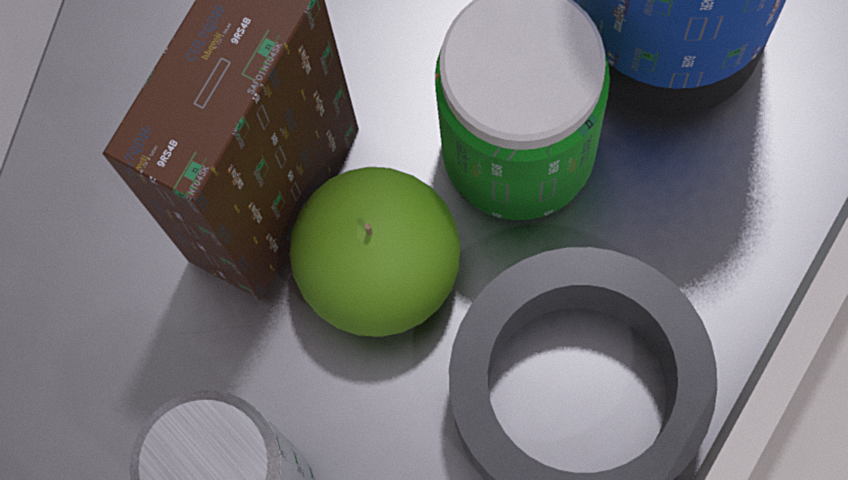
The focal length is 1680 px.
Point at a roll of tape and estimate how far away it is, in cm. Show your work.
Location: (604, 293)
Opposite edges: (449, 363), (715, 363)
Span in pixels = 715 - 449 = 266 px
Physical span ≈ 10.6 cm
Distance = focal length · physical span / span in pixels = 1680 · 10.6 / 266 = 66.9 cm
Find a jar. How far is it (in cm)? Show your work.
Location: (520, 104)
Opposite edges: (437, 110), (604, 110)
Span in pixels = 604 - 437 = 167 px
Physical span ≈ 6.4 cm
Distance = focal length · physical span / span in pixels = 1680 · 6.4 / 167 = 64.4 cm
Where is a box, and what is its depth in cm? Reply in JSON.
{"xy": [238, 132], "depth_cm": 58.0}
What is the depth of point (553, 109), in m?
0.63
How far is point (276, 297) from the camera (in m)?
0.73
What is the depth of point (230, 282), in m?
0.73
